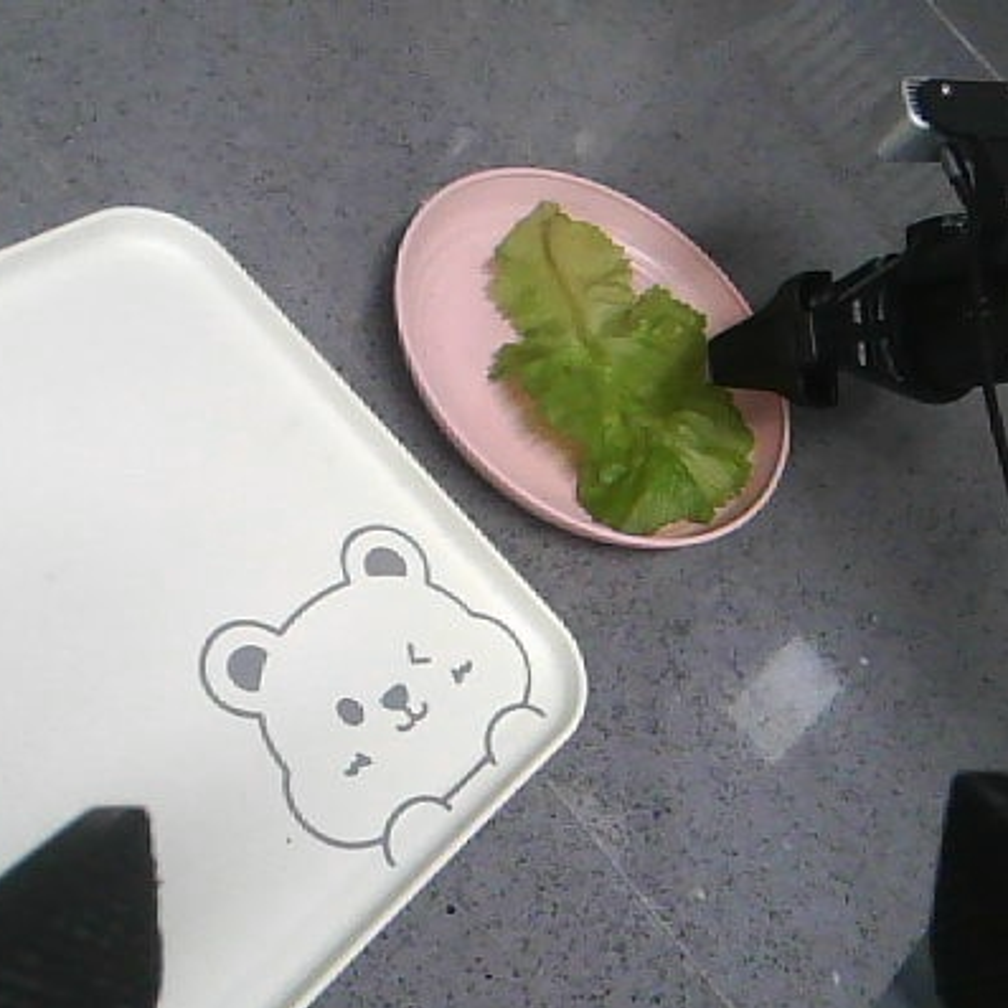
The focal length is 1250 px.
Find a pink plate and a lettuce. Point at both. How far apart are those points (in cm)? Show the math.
Pink plate: pixel (450, 323), depth: about 54.3 cm
Lettuce: pixel (608, 356), depth: about 55.8 cm
Gap in the image plane: about 7.0 cm
Depth gap = 55.8 - 54.3 = 1.5 cm
Distance = sqrt(gap in the image plane^2 + depth gap^2) = sqrt(7.0^2 + 1.5^2) = 7.2 cm
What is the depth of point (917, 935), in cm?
51.7
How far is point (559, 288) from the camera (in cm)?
56.7
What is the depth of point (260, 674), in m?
0.432
